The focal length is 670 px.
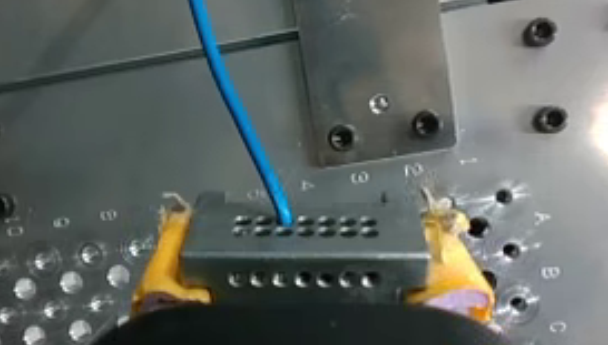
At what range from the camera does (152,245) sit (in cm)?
26.3

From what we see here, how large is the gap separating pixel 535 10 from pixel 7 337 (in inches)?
9.51

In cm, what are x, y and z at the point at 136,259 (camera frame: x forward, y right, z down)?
(26.4, -6.6, 3.5)

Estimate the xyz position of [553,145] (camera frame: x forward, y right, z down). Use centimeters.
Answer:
(23.9, 8.9, -0.9)

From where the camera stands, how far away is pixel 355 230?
0.118 m

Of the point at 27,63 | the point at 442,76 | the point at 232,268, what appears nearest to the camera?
the point at 232,268

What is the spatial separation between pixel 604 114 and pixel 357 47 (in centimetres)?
9.0

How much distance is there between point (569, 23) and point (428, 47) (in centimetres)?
4.9

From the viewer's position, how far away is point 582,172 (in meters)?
0.238

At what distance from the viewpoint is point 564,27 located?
0.236 metres

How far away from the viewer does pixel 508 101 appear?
0.786ft

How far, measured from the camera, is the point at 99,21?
10.18 inches

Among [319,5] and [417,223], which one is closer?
[417,223]

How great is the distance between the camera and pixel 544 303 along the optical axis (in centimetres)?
24.3

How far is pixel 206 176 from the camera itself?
0.257 metres

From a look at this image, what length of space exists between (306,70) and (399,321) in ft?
0.562

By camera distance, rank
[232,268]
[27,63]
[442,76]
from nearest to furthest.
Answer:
[232,268]
[442,76]
[27,63]

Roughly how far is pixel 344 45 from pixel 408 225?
0.135 meters

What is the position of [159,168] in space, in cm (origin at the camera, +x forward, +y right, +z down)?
(26.0, -5.6, -0.2)

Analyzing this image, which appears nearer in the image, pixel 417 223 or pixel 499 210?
pixel 417 223

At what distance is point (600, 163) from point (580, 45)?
4.2cm

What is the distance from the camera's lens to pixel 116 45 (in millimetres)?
258
